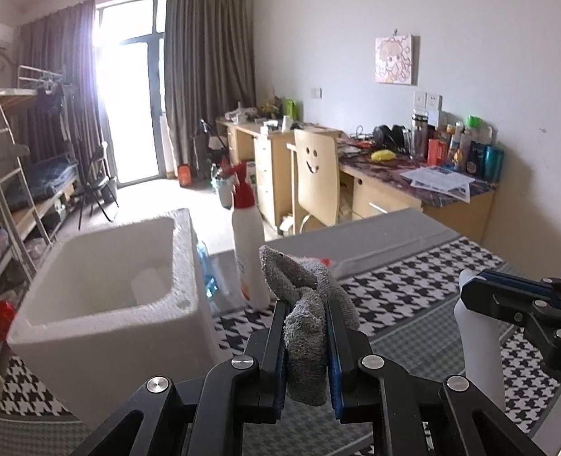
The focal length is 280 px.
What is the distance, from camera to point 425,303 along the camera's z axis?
1.196 feet

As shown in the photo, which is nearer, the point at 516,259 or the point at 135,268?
the point at 135,268

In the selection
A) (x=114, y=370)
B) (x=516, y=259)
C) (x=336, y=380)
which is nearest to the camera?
(x=336, y=380)

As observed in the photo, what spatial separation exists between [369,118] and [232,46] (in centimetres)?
251.4

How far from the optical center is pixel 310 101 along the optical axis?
2.234m

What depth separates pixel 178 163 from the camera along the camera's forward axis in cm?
336.7

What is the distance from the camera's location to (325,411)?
0.236 metres

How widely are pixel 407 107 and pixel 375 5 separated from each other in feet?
2.369

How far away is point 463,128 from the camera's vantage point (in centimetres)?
98.6

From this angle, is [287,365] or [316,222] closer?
[287,365]

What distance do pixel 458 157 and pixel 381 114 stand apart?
684 mm

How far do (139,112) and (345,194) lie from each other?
3.205 metres

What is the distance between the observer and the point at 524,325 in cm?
9.0

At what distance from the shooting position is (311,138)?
117.0 centimetres

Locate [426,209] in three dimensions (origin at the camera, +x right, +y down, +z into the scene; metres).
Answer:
(0.420, -0.057, 0.728)

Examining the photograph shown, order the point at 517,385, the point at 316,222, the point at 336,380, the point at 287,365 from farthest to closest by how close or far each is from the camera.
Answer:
1. the point at 316,222
2. the point at 517,385
3. the point at 287,365
4. the point at 336,380

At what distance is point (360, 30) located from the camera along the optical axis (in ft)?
4.702

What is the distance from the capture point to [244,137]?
2.492 meters

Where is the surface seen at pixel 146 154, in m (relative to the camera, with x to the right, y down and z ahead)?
(-1.818, -0.992, 3.372)

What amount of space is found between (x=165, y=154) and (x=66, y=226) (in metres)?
1.636

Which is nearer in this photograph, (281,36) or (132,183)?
(281,36)

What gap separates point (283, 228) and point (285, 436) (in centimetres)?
169.3

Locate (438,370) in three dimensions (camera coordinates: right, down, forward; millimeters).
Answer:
(184, 168, 259)
